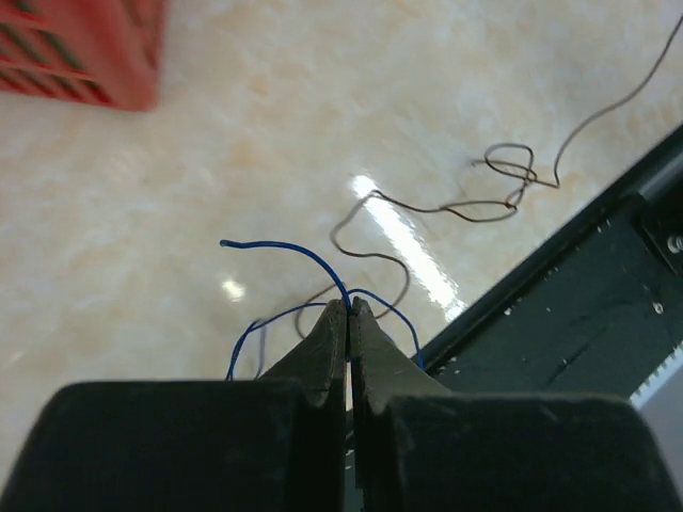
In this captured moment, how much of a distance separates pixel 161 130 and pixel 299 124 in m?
0.09

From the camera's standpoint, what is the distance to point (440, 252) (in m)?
0.30

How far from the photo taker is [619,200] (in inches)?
12.93

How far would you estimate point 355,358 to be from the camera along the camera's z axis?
0.09 meters

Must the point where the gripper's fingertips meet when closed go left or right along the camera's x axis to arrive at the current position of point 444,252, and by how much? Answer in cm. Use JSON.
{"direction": "right", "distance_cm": 6.8}

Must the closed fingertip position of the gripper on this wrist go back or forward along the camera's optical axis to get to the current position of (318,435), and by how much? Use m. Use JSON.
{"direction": "back", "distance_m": 0.101}

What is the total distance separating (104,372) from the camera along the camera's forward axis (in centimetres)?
24.9

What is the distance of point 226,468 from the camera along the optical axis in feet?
0.10

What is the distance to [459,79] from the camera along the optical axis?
0.30 metres

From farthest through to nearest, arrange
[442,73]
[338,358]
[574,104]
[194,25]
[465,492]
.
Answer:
[574,104]
[442,73]
[194,25]
[338,358]
[465,492]

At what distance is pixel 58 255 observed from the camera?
24.6cm

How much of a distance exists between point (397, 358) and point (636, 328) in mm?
311

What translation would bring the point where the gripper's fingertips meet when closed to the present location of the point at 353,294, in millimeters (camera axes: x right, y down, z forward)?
(4, 7, 133)

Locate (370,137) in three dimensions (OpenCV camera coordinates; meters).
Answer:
(0.017, -0.083, 0.289)

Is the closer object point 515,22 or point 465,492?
point 465,492

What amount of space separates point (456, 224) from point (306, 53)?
157 millimetres

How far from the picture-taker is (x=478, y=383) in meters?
0.29

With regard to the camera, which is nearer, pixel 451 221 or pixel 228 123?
pixel 228 123

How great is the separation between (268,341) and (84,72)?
175mm

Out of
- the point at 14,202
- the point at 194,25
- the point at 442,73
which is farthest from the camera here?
the point at 442,73

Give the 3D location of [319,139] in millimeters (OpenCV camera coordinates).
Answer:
(-19, -80, 282)

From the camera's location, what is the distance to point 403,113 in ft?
0.97

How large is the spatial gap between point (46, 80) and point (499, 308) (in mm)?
305

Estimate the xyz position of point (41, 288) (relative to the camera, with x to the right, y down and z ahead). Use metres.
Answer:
(-0.181, 0.019, 0.244)

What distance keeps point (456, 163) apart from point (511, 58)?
97 millimetres

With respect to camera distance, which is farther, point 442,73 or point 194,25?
point 442,73

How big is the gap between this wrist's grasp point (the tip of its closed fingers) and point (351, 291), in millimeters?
131
